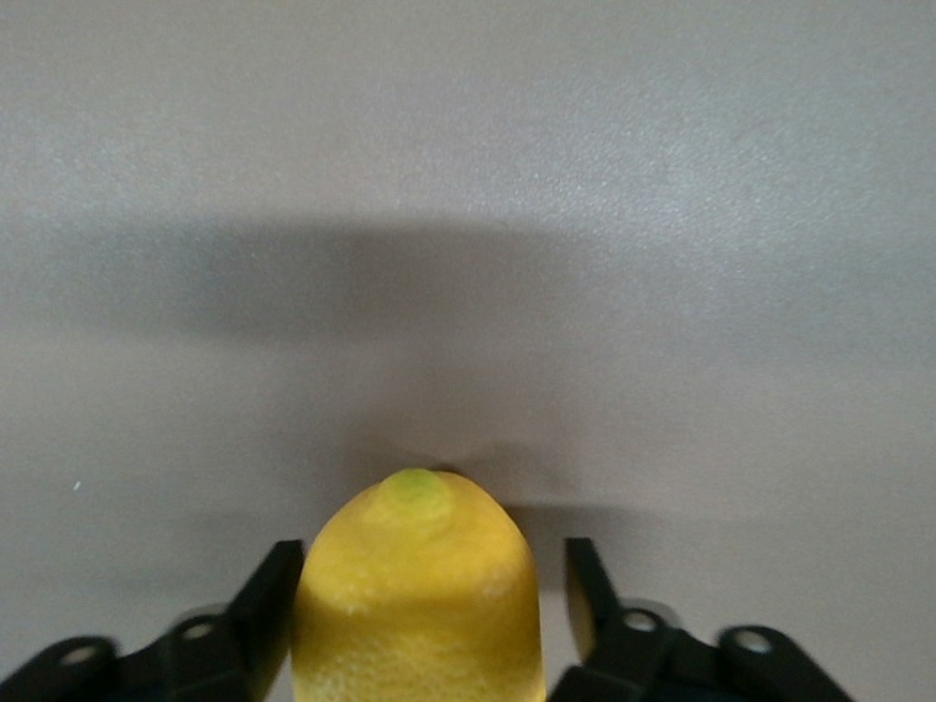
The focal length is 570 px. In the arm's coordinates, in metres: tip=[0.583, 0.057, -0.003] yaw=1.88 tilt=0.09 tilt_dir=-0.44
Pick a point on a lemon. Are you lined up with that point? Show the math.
Lemon: at (417, 610)
Where the gripper would land: (434, 559)
Offset right in the image ~ 0.002 m
Offset up in the image ~ 0.012 m, ignoring height (the point only appears below the landing spot because of the viewpoint)
Image right, in the arm's axes = (cos(yaw), sin(yaw)) = (cos(1.88), sin(1.88)) = (-0.304, 0.953)
Image up, in the arm's axes = (-sin(yaw), cos(yaw)) = (-0.953, -0.304)
Move = offset right * image right + offset up * image up = 0.002 * (-0.304, 0.953) + 0.012 * (-0.953, -0.304) = (-0.012, -0.002) m
Goal = tip + move = (0.583, 0.057) + (-0.012, -0.002) = (0.571, 0.055) m
Length of the move = sqrt((-0.012)**2 + (-0.002)**2) = 0.012 m
Lined up (within 0.02 m)? 0.012 < 0.02, so yes
